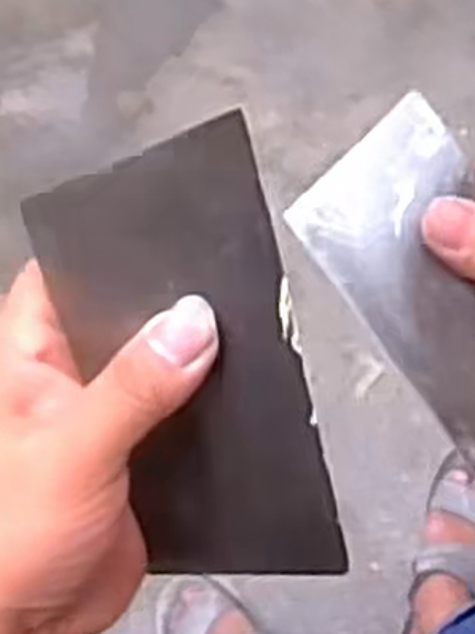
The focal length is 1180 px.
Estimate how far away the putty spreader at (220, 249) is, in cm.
35.0
